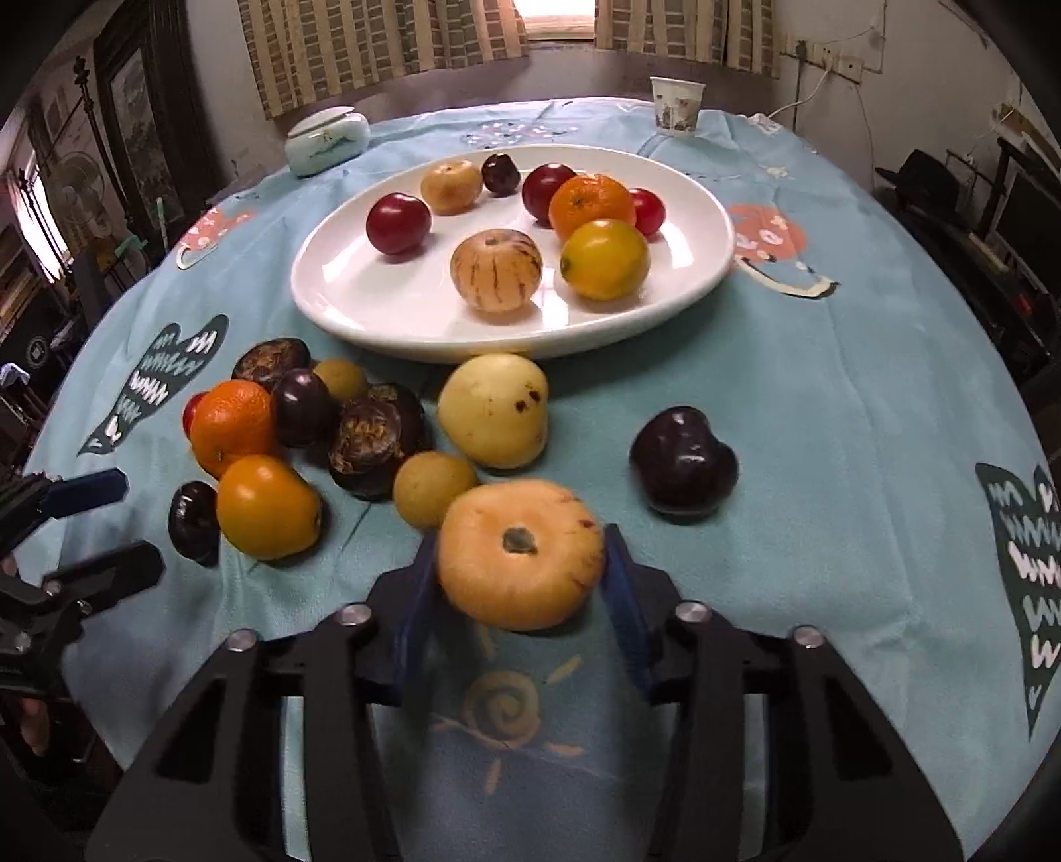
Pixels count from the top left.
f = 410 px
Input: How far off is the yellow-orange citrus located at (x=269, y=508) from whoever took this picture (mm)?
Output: approximately 113 mm
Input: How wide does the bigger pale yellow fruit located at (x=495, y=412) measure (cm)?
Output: approximately 3.6 cm
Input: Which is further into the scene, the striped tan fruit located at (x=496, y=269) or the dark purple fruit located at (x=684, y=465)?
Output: the striped tan fruit
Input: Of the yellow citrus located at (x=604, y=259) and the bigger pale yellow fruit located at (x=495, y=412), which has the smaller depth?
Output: the bigger pale yellow fruit
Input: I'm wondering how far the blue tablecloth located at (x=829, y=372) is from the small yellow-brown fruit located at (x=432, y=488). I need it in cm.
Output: approximately 18.3 cm
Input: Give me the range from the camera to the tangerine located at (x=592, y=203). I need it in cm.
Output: approximately 17.8 cm
